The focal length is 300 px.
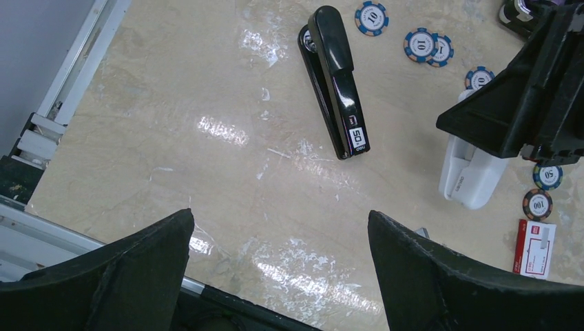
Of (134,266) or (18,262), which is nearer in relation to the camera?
(134,266)

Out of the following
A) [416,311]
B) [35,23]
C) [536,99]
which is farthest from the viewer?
[35,23]

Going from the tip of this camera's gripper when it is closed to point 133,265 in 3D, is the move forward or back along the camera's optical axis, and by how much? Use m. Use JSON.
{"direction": "back", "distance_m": 0.058}

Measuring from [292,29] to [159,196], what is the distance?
23.1cm

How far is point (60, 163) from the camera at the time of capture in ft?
0.97

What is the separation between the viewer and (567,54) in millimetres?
180

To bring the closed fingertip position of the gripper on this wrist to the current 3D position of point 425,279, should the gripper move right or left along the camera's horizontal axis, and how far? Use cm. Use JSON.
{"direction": "right", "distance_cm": 4.5}

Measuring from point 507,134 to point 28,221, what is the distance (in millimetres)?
430

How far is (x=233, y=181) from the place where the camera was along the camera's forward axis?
0.32 meters

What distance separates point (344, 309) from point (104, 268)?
12.16 inches

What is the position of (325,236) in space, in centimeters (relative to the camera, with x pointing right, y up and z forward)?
(3.2, -7.7, 33.2)

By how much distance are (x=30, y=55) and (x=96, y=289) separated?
342 mm

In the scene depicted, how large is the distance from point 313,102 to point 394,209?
0.508 feet

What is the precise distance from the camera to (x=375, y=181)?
34.0 centimetres

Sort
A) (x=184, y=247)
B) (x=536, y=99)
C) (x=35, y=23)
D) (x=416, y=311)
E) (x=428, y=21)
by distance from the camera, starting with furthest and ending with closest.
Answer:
(x=428, y=21) > (x=35, y=23) > (x=536, y=99) > (x=184, y=247) > (x=416, y=311)

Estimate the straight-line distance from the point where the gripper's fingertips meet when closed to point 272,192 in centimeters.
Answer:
17.7

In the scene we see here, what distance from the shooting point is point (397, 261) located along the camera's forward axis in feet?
0.35

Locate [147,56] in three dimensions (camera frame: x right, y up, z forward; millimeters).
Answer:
(-157, 117, 307)

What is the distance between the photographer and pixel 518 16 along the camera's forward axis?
334 mm

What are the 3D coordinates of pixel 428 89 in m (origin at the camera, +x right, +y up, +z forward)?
(0.156, 0.093, 0.348)

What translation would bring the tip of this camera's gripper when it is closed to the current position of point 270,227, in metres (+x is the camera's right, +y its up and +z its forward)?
(-0.021, -0.041, 0.176)

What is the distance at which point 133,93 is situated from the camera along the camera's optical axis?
30.5 centimetres

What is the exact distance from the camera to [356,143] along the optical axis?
0.982 ft

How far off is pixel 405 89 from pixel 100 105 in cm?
33.2

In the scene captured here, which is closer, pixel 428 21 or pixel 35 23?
pixel 35 23

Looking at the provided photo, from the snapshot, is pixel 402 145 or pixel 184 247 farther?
pixel 402 145

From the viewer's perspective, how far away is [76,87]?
1.014 feet
